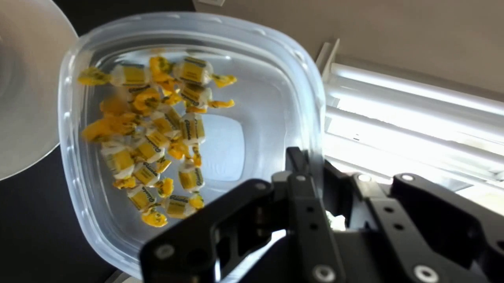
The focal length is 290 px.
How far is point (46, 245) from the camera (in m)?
0.377
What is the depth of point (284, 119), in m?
0.207
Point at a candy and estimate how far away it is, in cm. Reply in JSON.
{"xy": [193, 70], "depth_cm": 18.7}
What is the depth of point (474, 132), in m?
0.839
